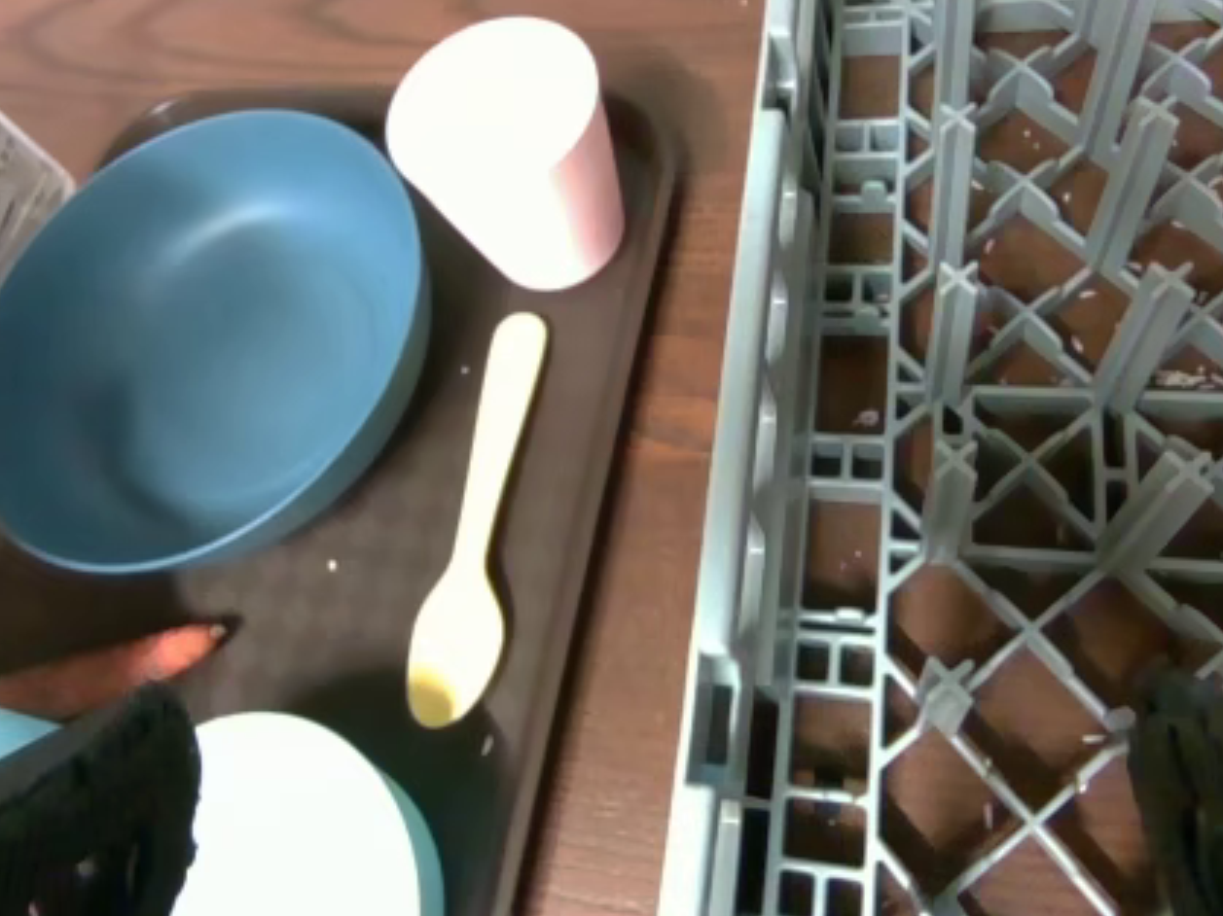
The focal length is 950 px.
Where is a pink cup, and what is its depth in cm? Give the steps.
Position in the image: (500, 144)
Edges: (433, 48), (621, 235)
Size in pixels = sqrt((621 - 433)^2 + (235 - 48)^2) = 265 px
Physical size ≈ 9.6 cm
Distance from the camera = focal length * physical size / size in pixels = 950 * 9.6 / 265 = 34.4 cm
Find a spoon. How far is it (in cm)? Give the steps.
Position in the image: (456, 646)
Edges: (433, 728), (543, 326)
Size in pixels = sqrt((543 - 433)^2 + (728 - 326)^2) = 417 px
Physical size ≈ 15.5 cm
Distance from the camera = focal length * physical size / size in pixels = 950 * 15.5 / 417 = 35.3 cm
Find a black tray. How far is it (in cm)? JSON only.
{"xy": [325, 593], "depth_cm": 35.8}
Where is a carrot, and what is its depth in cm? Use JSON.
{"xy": [74, 684], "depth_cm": 34.4}
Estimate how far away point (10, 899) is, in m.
0.069
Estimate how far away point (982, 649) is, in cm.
29.6
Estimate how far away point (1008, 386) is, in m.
0.314
